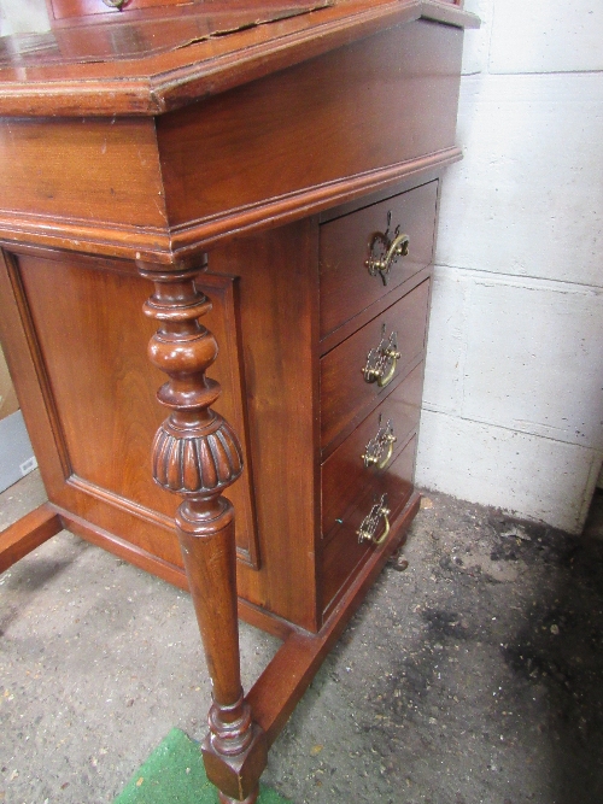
width of the bulbous turned knop ... 3.6 inches
the wooden side panel at (281, 411) length estimate ... 20.1 inches
